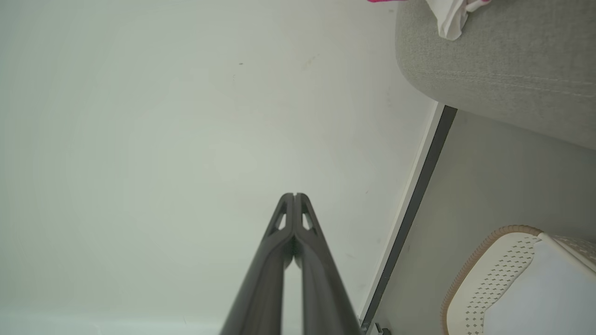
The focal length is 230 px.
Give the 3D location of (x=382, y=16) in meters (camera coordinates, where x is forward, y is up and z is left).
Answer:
(0.522, 0.397, -0.201)

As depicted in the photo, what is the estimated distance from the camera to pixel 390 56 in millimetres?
560

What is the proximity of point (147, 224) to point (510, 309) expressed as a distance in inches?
37.95

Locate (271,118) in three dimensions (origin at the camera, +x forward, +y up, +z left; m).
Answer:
(0.615, 0.179, 0.068)

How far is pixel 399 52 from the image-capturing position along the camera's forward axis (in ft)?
1.10

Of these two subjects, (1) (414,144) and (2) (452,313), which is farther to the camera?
(1) (414,144)

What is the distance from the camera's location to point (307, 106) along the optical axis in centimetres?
60.4

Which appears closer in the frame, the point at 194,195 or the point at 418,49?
the point at 418,49

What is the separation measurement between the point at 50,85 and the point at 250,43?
525 millimetres

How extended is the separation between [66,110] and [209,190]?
42.1 centimetres

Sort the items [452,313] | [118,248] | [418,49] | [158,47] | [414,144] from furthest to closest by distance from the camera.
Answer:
[118,248] > [414,144] > [158,47] > [452,313] > [418,49]

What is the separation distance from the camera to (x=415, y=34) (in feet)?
0.90

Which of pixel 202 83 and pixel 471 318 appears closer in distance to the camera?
pixel 471 318

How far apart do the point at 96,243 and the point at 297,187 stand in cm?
72.0

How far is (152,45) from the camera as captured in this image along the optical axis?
1.724 ft

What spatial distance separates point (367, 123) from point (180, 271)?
0.82 metres

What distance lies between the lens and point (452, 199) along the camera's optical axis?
0.64 m

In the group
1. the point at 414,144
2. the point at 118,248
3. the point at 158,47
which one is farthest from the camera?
the point at 118,248

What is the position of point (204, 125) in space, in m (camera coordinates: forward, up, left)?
(0.615, 0.162, 0.250)

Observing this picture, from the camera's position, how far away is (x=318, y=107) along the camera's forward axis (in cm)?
60.7

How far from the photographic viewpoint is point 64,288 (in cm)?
85.0

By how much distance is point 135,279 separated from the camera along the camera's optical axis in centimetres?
84.6

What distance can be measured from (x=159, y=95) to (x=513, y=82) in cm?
67.9
